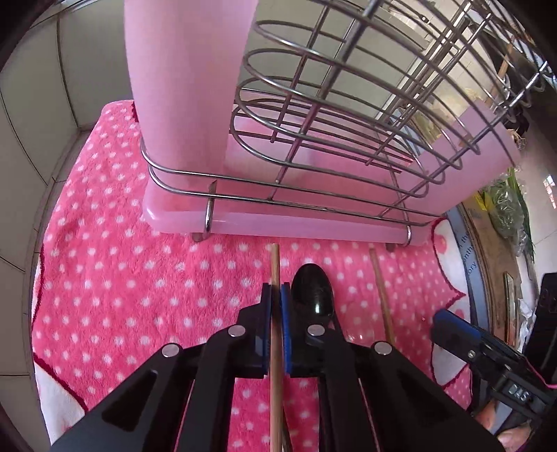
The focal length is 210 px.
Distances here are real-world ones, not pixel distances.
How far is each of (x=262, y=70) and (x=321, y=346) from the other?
0.942 meters

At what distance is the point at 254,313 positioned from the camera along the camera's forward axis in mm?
94

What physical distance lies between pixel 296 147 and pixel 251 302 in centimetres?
10.8

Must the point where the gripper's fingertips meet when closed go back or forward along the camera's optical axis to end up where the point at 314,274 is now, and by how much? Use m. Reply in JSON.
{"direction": "forward", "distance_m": 0.026}

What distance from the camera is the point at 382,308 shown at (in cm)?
17.5

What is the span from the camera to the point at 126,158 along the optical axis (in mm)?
160

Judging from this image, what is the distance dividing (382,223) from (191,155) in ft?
0.504

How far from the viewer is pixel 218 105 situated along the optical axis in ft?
0.264

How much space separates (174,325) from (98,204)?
12.3cm

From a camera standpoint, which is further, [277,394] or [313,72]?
[313,72]

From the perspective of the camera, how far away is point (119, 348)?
4.09 inches

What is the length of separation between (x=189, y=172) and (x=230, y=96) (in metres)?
0.049

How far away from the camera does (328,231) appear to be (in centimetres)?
15.6

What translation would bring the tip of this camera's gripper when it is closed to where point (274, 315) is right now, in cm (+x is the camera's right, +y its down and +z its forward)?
(-0.1, 1.0, -1.5)

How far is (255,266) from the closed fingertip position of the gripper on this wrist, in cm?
3.7

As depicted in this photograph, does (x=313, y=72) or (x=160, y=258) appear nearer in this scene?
(x=160, y=258)

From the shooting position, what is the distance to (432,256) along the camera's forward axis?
0.228m

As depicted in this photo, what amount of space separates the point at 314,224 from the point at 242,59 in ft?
0.377

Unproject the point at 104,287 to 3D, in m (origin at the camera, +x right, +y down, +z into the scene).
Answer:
(-0.127, 0.038, 0.118)

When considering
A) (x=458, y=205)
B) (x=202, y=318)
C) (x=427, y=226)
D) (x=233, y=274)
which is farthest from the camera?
(x=458, y=205)

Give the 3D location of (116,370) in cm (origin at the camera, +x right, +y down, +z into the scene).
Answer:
(-11.2, 9.4, 9.5)

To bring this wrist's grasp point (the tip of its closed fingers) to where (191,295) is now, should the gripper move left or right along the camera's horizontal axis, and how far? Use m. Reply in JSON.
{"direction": "left", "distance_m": 0.059}

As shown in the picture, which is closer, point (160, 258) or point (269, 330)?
point (269, 330)

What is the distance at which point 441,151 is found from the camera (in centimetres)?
12.5

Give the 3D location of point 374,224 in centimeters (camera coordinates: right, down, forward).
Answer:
(8.1, -0.9, 16.5)

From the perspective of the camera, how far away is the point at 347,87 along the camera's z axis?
0.783 metres

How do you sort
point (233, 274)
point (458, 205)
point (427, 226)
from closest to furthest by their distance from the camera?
point (233, 274), point (427, 226), point (458, 205)
